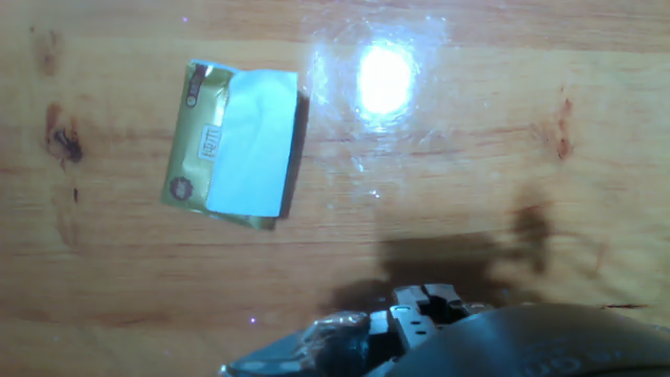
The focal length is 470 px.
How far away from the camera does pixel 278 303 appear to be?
440 mm

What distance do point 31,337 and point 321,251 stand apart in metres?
0.30

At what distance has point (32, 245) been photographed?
0.46 m

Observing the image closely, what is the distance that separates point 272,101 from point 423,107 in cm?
13.5

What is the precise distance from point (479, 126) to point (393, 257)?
138mm

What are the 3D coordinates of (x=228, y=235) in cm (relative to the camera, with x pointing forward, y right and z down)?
(44.0, -10.5, 4.0)

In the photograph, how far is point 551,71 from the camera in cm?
40.3

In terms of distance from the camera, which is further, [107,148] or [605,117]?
[107,148]

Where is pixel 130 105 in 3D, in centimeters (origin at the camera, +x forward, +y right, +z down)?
(43.8, -19.5, -8.0)

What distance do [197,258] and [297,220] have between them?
10.2cm

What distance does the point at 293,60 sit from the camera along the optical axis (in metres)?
0.42

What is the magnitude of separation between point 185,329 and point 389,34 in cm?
32.9

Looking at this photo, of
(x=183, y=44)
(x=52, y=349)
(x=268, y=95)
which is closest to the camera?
(x=268, y=95)

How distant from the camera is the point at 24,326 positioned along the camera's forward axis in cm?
46.4

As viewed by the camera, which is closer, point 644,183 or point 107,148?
point 644,183

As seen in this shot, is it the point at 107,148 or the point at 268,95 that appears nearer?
the point at 268,95

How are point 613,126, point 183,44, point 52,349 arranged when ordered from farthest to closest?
point 52,349, point 183,44, point 613,126

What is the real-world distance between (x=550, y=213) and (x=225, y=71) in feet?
0.97

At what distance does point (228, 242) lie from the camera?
440 mm

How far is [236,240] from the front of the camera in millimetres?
439

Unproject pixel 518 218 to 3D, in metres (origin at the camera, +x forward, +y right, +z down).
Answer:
(0.416, 0.155, 0.023)

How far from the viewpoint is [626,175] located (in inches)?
15.95

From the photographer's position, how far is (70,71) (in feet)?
1.44
